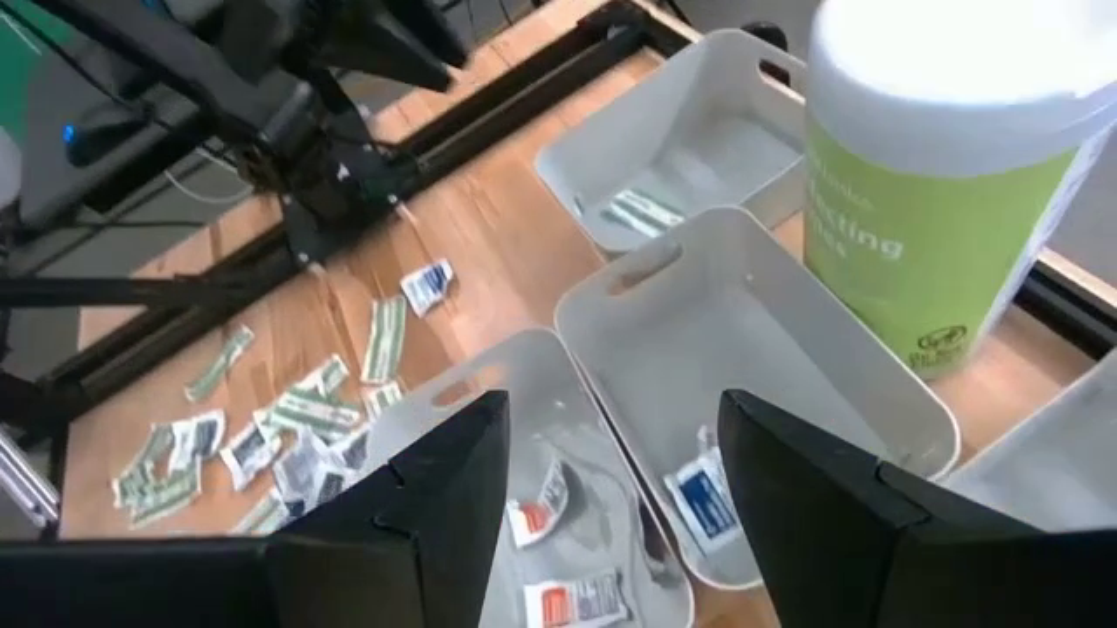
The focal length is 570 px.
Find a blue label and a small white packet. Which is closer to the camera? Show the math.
Blue label: at (711, 511), depth ≈ 32.7 cm
Small white packet: at (533, 515), depth ≈ 36.8 cm
Depths: 32.7 < 36.8
Answer: blue label
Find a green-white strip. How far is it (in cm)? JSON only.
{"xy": [390, 311], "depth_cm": 51.5}
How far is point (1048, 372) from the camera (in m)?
0.318
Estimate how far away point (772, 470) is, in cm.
8.4
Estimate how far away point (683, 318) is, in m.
0.408
